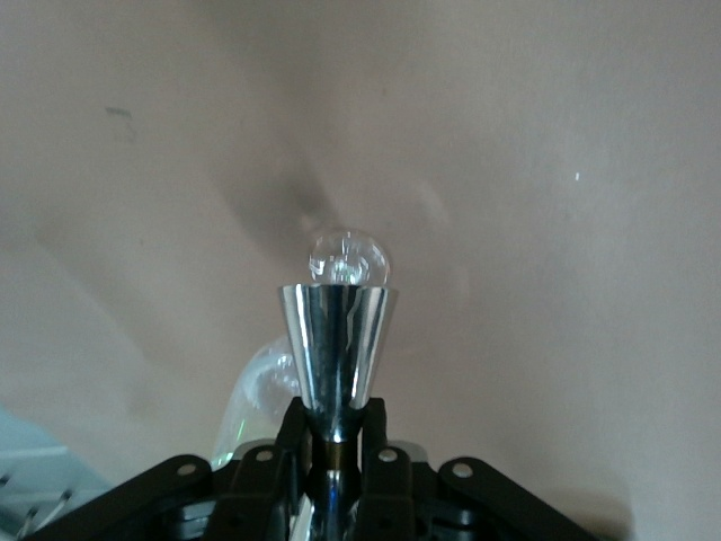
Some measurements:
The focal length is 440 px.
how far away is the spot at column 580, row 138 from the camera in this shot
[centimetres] ~27 centimetres
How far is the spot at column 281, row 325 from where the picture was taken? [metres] ~0.43 metres
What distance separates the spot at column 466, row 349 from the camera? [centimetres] ~40 centimetres
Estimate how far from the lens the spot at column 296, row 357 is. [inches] ~6 inches
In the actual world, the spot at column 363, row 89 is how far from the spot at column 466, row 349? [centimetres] ~24 centimetres
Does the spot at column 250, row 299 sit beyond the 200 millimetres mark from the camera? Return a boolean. true
